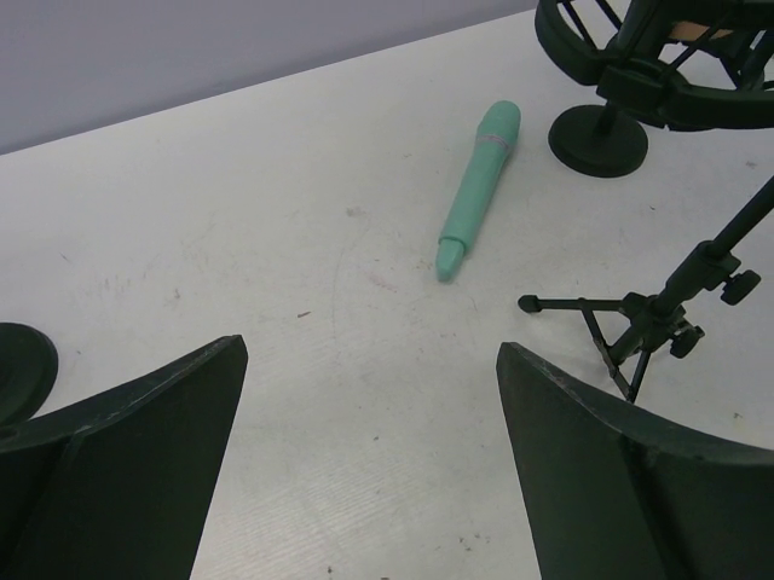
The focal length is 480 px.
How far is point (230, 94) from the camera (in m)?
0.605
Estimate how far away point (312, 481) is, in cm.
36.3
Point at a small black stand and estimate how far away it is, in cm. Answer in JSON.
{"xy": [595, 139], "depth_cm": 53.2}
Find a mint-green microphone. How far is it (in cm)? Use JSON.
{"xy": [498, 129], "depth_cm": 50.6}
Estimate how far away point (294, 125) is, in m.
0.574
